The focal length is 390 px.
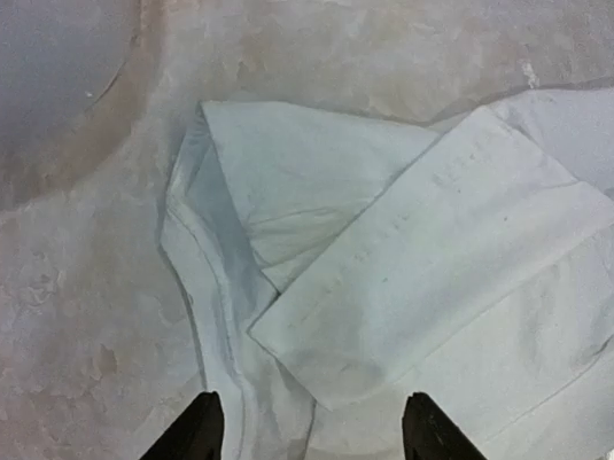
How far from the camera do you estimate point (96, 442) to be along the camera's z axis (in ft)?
0.73

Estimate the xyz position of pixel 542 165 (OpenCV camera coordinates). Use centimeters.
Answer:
(13.2, -3.5, 18.9)

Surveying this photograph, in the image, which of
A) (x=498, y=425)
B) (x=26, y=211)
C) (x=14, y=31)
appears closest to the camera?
(x=14, y=31)

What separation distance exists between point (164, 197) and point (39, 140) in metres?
0.12

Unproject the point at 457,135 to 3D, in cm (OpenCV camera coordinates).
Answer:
(8.0, -5.0, 19.3)

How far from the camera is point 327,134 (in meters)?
0.21

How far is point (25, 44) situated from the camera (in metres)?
0.14

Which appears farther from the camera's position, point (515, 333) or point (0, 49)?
point (515, 333)

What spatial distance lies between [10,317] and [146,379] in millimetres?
125

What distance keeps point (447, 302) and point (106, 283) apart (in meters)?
0.21

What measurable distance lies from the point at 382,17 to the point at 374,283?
0.552 feet

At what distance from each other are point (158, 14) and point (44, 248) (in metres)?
0.19

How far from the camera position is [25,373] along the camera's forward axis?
0.23 m

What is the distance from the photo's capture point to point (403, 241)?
207mm

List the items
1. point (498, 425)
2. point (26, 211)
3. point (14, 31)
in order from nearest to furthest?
1. point (14, 31)
2. point (498, 425)
3. point (26, 211)

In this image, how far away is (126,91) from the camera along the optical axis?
23.5cm

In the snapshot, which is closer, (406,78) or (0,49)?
(0,49)

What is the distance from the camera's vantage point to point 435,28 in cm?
22.1

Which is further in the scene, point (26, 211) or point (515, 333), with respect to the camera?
point (26, 211)

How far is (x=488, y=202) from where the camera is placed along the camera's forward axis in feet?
0.64

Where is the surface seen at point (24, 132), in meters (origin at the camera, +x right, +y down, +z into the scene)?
(-0.204, -0.068, 0.224)

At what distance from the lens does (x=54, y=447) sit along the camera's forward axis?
0.23m

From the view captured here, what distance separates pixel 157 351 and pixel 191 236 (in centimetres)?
7.6
